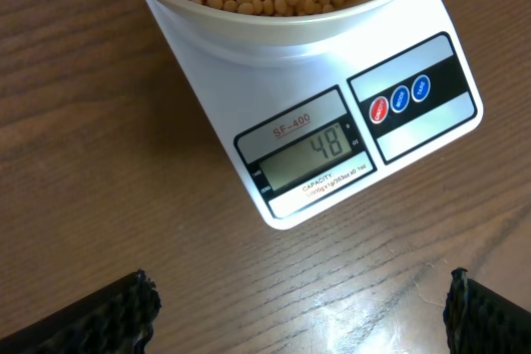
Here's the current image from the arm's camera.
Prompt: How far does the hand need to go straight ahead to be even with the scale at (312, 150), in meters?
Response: 0.106 meters

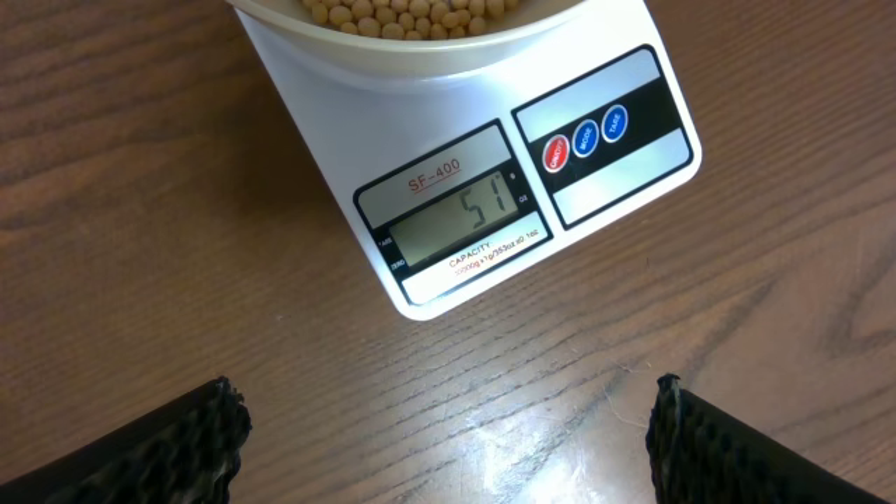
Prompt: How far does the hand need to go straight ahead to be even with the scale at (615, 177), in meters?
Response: 0.116 meters

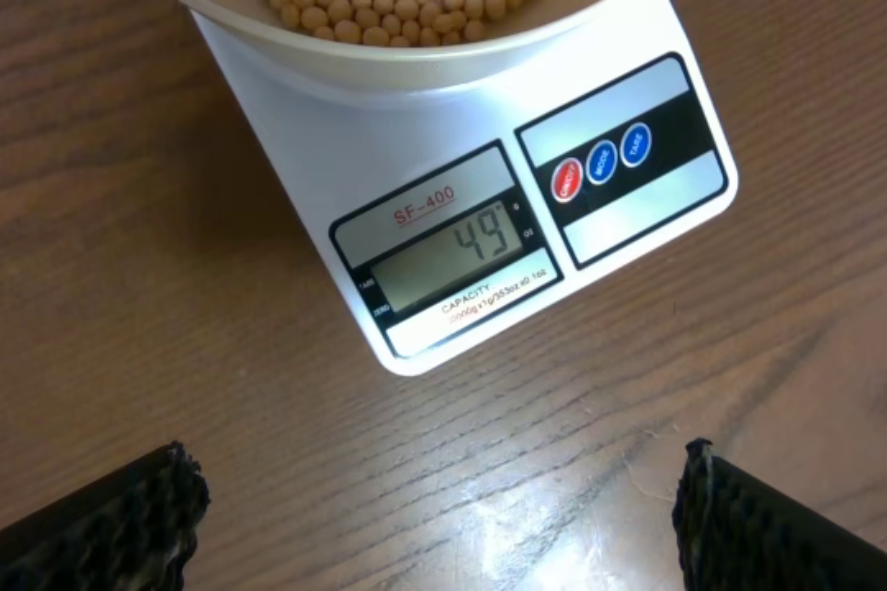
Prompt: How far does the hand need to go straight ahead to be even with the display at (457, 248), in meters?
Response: 0.106 meters

